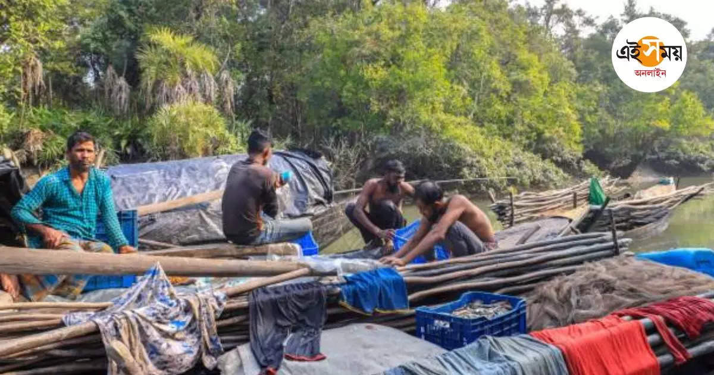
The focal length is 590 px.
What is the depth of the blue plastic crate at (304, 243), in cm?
611.7
